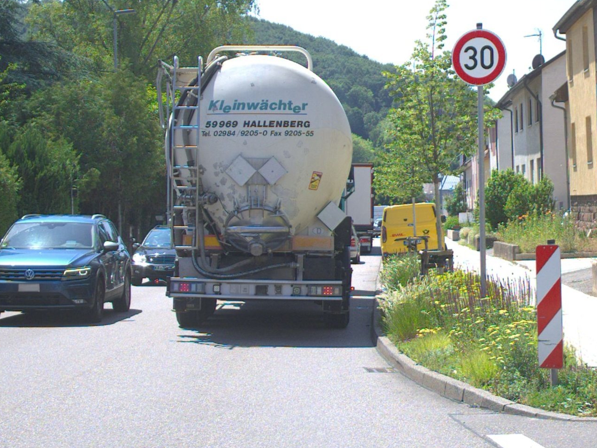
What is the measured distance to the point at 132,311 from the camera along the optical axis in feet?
89.0

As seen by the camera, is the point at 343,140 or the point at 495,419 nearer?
the point at 495,419

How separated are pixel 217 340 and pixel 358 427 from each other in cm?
912

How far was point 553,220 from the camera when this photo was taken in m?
50.5

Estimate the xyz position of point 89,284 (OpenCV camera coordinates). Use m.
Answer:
(-3.14, 0.90, 24.20)

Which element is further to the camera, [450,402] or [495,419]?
[450,402]

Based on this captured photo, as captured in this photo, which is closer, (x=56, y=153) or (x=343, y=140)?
(x=343, y=140)

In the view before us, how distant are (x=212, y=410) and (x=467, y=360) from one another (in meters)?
3.49

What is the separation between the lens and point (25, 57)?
56.5m

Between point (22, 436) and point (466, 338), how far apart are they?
5.89 m

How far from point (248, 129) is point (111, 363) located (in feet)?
14.2

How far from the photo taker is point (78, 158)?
43.4 metres

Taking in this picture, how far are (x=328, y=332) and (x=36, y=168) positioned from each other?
21.5 metres

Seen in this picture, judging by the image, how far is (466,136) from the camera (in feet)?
81.6

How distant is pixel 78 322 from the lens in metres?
24.5

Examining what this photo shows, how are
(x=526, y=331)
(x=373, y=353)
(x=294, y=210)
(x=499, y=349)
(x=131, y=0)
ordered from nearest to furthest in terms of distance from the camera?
(x=526, y=331) < (x=499, y=349) < (x=373, y=353) < (x=294, y=210) < (x=131, y=0)

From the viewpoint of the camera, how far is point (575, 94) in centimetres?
5417

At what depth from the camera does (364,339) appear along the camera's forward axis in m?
21.2

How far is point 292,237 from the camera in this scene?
20.9 metres

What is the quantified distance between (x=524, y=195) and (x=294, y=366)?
3778cm

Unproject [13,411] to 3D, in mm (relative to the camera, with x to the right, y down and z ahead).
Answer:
(-2324, 1515, 13106)

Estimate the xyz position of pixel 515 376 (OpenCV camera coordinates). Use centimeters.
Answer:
(184, 128, 1349)

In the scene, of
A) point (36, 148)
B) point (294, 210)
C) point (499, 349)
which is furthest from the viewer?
point (36, 148)
